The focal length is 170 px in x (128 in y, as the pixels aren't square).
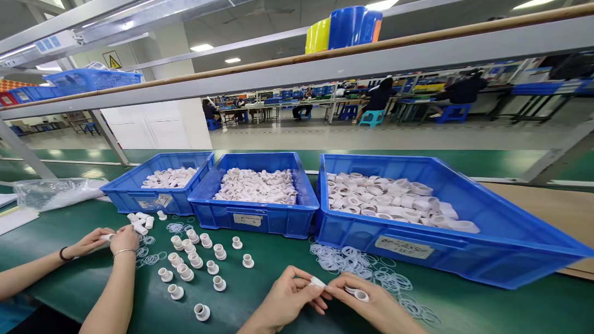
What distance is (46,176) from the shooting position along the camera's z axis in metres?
0.466

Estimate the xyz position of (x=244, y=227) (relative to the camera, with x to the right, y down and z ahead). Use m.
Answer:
(-0.156, 0.260, 0.531)

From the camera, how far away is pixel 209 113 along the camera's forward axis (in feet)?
16.269

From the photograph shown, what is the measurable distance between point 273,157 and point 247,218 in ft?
1.526

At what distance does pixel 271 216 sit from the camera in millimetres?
494

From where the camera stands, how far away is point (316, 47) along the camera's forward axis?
38.0 centimetres

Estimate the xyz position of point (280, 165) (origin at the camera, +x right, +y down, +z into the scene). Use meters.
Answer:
(-0.076, -0.009, 0.902)

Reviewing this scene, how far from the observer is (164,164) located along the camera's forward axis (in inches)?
32.41

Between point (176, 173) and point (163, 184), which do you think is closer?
point (163, 184)

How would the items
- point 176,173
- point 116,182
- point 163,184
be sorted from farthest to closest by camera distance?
1. point 176,173
2. point 163,184
3. point 116,182

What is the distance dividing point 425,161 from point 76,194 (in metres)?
1.495

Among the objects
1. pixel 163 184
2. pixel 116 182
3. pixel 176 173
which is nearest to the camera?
pixel 116 182

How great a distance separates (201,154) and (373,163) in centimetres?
79.7

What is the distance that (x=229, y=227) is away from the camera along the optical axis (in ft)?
1.720

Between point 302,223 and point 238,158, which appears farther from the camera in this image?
point 238,158

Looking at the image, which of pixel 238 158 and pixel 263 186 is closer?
pixel 263 186

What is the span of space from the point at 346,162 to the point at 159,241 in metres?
0.845

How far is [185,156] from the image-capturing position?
0.840 metres

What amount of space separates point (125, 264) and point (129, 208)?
0.319m

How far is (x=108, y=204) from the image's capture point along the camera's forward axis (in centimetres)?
55.9

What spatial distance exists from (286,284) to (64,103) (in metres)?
0.897

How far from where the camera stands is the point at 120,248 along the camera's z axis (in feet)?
1.045

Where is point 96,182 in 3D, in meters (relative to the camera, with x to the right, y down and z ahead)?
(-0.976, 0.105, 0.564)
